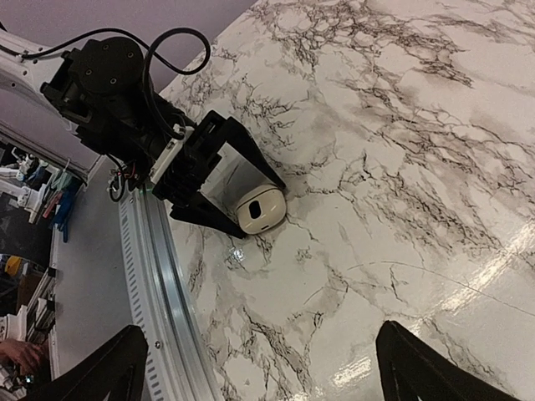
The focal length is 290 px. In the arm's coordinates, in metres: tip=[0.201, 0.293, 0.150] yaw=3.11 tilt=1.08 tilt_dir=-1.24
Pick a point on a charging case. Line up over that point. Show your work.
Charging case: pixel (261, 210)
Spot straight below the gripper: (363, 339)
Gap right in the image ≈ -0.078 m
Gap up in the image ≈ 0.128 m
Image right, in the arm's axes = (cos(yaw), sin(yaw)) = (cos(3.11), sin(3.11)) = (-1.000, 0.032)
Image up, in the arm's axes = (-sin(yaw), cos(yaw)) = (-0.032, -1.000)
Move = gap right × image right + gap up × image up = -0.078 × (-1.000, 0.032) + 0.128 × (-0.032, -1.000) = (0.074, -0.130) m
Goal = tip + move = (0.201, 0.293) + (0.074, -0.130) = (0.275, 0.163) m
Distance to move = √(0.074² + (-0.130)²) = 0.150 m
Lined up before the move (within 0.02 m)? 0.150 ≥ 0.02, so no
